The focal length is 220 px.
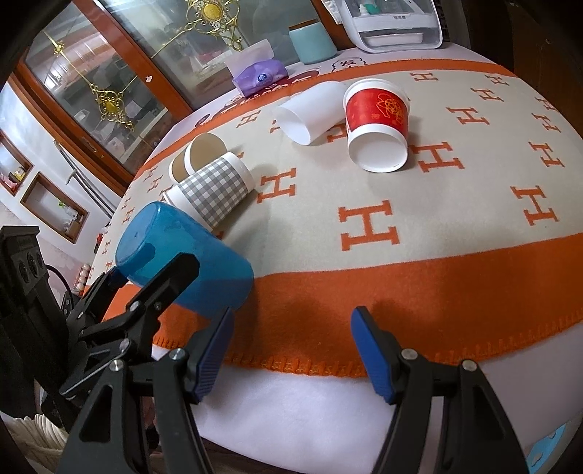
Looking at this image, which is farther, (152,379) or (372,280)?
(372,280)

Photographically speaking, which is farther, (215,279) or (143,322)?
(215,279)

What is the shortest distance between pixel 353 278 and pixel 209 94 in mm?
903

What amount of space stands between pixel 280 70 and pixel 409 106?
0.453 metres

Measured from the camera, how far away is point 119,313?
27.0cm

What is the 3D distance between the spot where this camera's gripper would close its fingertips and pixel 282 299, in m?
0.043

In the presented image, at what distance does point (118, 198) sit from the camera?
1180 millimetres

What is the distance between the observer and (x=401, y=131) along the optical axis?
0.150 meters

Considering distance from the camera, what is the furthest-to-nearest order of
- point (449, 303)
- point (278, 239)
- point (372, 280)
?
point (278, 239)
point (372, 280)
point (449, 303)

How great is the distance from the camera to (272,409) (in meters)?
0.132

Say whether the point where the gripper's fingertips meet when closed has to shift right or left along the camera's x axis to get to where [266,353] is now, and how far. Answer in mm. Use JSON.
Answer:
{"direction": "left", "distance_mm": 21}

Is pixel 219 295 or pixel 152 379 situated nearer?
pixel 152 379

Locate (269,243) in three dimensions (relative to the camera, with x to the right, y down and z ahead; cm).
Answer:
(-2.1, -0.8, 20.5)

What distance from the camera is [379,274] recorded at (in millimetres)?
149

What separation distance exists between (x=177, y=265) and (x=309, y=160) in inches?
7.32

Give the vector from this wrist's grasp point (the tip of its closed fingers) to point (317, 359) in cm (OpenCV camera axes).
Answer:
(1.6, 3.7, 1.0)

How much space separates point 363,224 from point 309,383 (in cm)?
12.8

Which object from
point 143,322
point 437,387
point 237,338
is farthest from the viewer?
point 237,338

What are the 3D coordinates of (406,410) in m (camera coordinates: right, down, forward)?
(0.035, 0.049, 0.048)

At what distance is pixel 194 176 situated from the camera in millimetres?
207

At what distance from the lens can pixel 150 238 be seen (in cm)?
11.4

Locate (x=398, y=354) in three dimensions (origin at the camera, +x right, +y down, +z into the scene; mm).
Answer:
(43, 42, 75)

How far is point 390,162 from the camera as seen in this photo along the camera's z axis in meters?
0.175

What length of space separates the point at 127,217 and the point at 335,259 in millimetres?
531

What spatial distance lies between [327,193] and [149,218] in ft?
0.504

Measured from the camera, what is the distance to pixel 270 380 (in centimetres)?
14.4

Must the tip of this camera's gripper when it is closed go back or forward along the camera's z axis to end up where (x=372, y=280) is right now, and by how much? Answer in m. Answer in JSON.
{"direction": "forward", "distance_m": 0.020}
